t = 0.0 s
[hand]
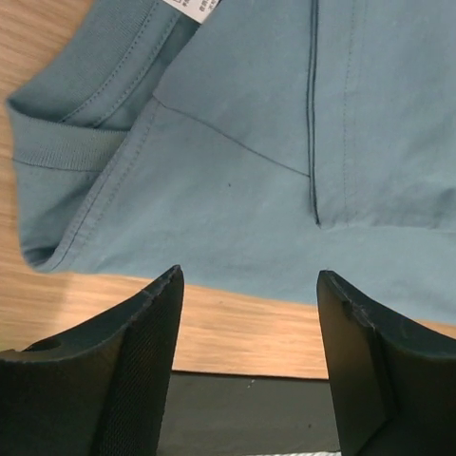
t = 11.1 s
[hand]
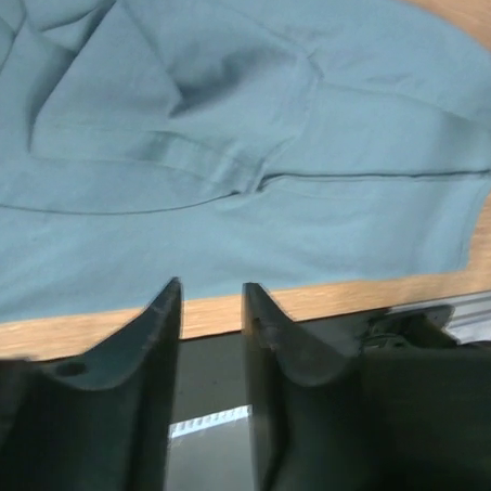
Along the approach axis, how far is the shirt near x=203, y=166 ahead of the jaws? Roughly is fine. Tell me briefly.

7 in ahead.

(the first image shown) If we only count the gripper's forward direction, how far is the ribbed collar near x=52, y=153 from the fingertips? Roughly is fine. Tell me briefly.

The ribbed collar near x=52, y=153: 2 in.

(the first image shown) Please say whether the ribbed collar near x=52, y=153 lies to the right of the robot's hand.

no

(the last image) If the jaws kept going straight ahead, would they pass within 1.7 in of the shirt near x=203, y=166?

no

